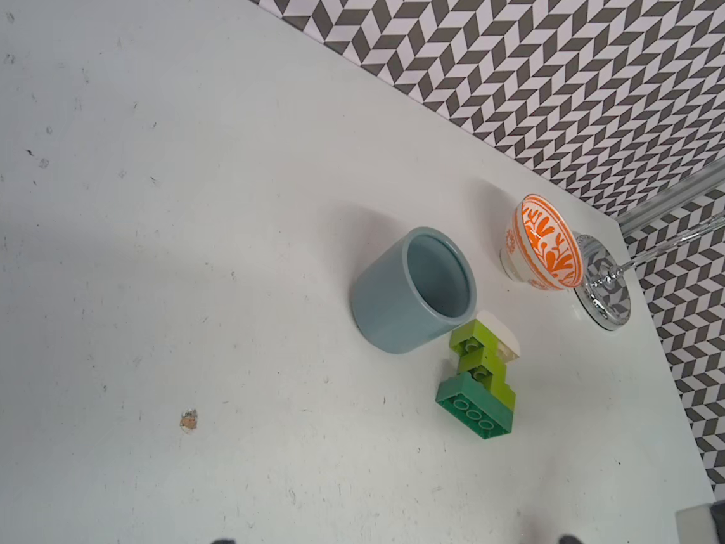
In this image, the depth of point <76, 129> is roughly 0.287 metres.
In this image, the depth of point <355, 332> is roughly 0.348 metres.
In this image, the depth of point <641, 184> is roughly 0.777 metres.
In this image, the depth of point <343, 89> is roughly 0.485 metres.
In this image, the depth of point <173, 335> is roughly 0.263 metres.
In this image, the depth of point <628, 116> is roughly 0.640 metres.
